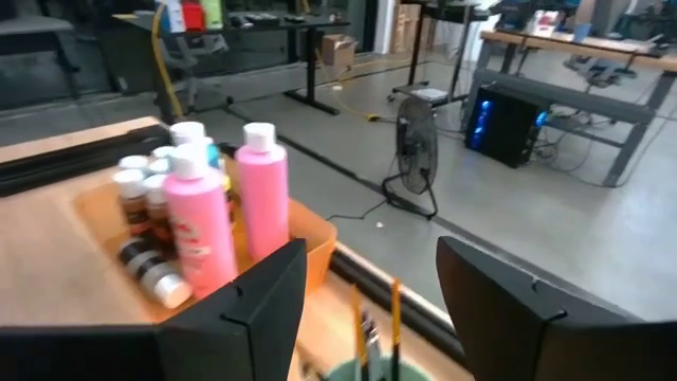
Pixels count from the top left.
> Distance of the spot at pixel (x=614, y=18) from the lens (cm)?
It's roughly 274.3 centimetres from the lens.
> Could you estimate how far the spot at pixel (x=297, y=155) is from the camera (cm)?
Approximately 241.6 centimetres.
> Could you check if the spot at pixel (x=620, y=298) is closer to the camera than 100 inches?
Yep
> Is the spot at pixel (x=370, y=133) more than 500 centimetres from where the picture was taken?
Nope
